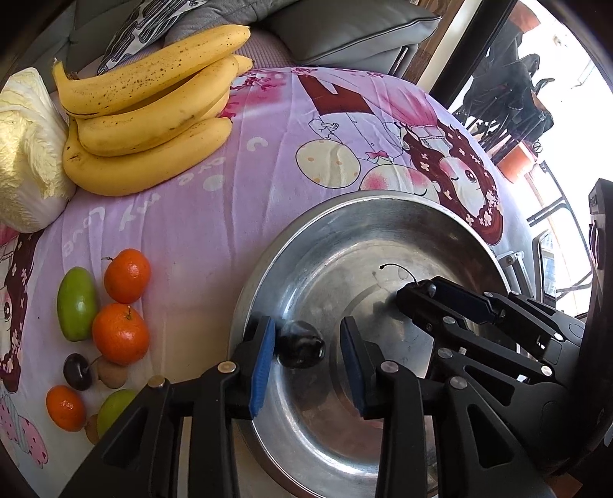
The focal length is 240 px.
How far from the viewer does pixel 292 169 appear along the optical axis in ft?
0.602

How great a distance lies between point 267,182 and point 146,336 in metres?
0.142

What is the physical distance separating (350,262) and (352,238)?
0.057 ft

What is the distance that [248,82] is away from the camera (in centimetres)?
24.0

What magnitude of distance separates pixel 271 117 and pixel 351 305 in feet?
0.666

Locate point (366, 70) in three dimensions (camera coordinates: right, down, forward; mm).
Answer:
(119, -374, 330)

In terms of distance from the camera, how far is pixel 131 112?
0.117 m

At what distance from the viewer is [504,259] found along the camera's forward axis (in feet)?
0.644

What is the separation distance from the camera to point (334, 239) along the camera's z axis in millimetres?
159

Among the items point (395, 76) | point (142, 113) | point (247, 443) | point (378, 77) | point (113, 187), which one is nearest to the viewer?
point (247, 443)

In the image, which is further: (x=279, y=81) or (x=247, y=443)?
(x=279, y=81)

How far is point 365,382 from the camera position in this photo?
72mm

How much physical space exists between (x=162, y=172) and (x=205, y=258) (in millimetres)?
90

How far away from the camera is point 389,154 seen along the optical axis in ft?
0.705

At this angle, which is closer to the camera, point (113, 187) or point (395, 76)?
point (113, 187)

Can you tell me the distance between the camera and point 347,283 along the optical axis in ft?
0.537

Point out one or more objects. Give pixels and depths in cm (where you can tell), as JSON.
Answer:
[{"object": "dark cherry", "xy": [301, 345], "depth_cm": 12.3}, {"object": "steel bowl", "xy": [345, 203], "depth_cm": 14.9}, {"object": "cabbage", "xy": [27, 153]}]

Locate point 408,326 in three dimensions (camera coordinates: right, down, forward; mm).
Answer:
(78, 48, 161)
